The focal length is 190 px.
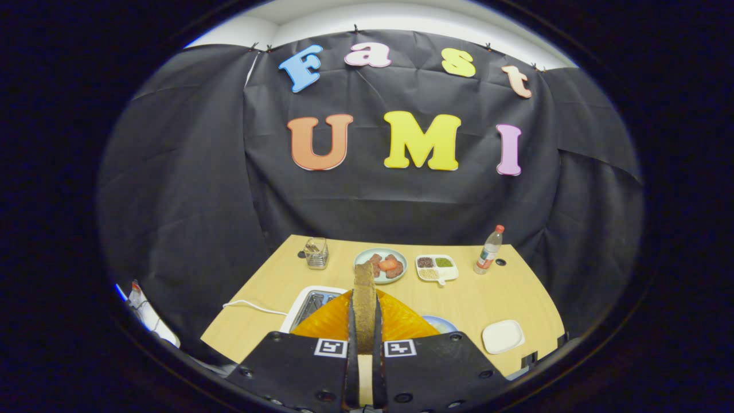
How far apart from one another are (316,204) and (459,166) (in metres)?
0.74

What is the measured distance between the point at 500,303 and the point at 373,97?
1.10 metres

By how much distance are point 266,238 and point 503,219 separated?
4.604 feet

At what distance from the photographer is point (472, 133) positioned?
0.72 m

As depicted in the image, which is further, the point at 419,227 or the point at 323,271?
the point at 419,227

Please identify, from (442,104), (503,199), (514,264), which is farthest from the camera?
(503,199)

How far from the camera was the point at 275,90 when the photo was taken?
0.67 meters

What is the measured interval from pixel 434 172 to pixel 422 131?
237 mm

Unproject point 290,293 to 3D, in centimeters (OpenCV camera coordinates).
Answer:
(-26.7, 30.7, 50.2)

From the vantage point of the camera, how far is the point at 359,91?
27.49 inches

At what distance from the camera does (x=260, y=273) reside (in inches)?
22.35

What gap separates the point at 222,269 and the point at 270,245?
1.227 ft

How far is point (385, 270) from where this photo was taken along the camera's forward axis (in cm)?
63.8

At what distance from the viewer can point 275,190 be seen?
866 millimetres

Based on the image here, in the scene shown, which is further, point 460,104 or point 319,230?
point 319,230

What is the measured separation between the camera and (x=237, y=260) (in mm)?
774

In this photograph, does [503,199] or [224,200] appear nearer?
[224,200]

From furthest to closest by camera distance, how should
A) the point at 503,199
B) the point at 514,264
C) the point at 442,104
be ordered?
the point at 503,199
the point at 442,104
the point at 514,264

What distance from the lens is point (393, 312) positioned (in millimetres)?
99

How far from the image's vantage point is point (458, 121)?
0.71 metres

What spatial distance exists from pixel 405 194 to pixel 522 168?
70.3 centimetres

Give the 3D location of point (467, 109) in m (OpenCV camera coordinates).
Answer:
(0.461, -0.569, 0.672)

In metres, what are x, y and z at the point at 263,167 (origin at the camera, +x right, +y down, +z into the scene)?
(-0.560, -0.257, 0.806)
